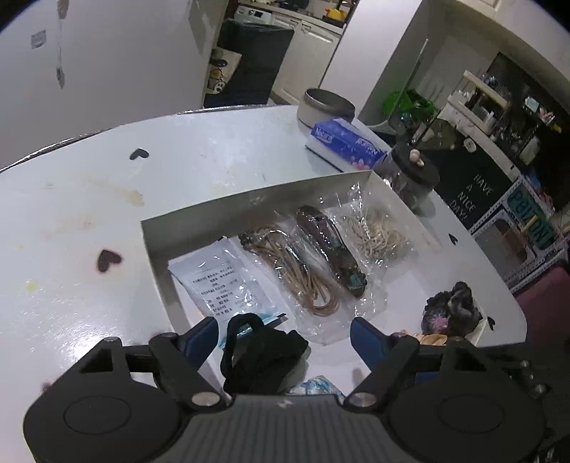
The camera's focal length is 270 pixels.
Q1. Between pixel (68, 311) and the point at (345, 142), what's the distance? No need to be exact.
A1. 429 mm.

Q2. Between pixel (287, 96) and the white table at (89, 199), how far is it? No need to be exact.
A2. 2230 mm.

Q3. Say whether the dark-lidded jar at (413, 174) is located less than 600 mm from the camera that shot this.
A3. Yep.

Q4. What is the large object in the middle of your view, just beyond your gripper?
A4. An open white box

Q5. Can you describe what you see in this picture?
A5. My black gripper is over an open white box on a white table, with plastic-bagged items and a black bundle inside it, and dark containers and a blue-and-white package behind it.

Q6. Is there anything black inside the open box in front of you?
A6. Yes, there are black items inside the box.

